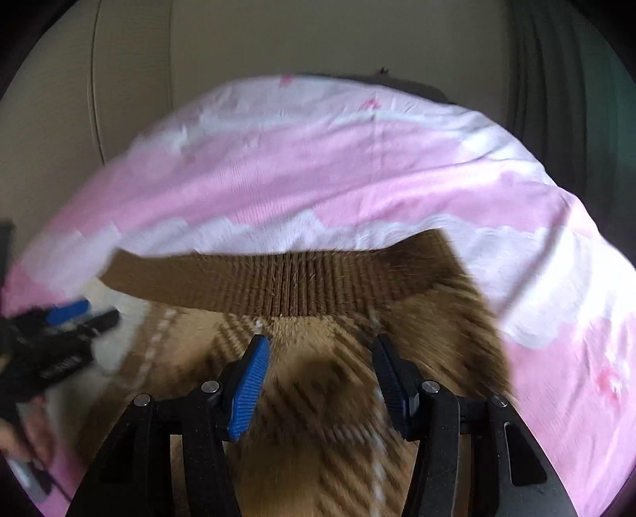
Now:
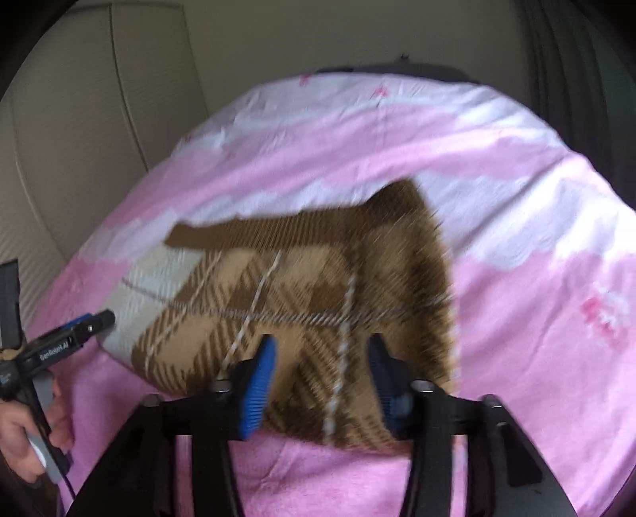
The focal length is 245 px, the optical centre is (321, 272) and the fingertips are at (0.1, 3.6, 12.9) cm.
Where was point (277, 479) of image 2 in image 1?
out of view
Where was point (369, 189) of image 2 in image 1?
[379, 232]
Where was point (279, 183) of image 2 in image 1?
[251, 209]
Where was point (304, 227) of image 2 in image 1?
[292, 282]
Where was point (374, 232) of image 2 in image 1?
[402, 305]
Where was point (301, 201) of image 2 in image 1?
[283, 239]
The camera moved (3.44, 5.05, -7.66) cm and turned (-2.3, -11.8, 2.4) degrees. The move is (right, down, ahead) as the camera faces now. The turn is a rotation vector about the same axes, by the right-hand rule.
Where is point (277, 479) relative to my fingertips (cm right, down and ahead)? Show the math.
In image 1: out of view, so can't triangulate
Depth ≈ 11.4 cm
Right of the camera ≈ -2.9 cm
Down from the camera ≈ 13.2 cm
From the fingertips = (right, down, depth) − fingertips = (-2.9, 13.2, 11.4) − (0.1, 3.6, 12.9) = (-3.0, 9.6, -1.5) cm
Would closing now pinch that exact spot? no
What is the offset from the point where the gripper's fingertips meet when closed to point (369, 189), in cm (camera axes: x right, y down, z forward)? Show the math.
In image 1: (379, 232)
Lens distortion: small
Corrected for the turn = (379, 232) rotated by (2.3, 11.8, -2.4) degrees = (434, 215)
Disparity in x = 434 − 369 = 65 px
Pixels from centre = 434 − 321 = 113 px
Depth = (focal length × move right − pixels from centre × move ahead) / disparity = (245 × 3.44 − 113 × (-7.66)) / 65 = (842.8 − (-865.58)) / 65 = 1708.38 / 65 = 26.3 cm
Right of the camera ≈ 5.4 cm
Down from the camera ≈ -9.5 cm
From the fingertips = (right, down, depth) − fingertips = (5.4, -9.5, 26.3) − (0.1, 3.6, 12.9) = (5.3, -13.1, 13.4) cm
Would closing now pinch that exact spot? no
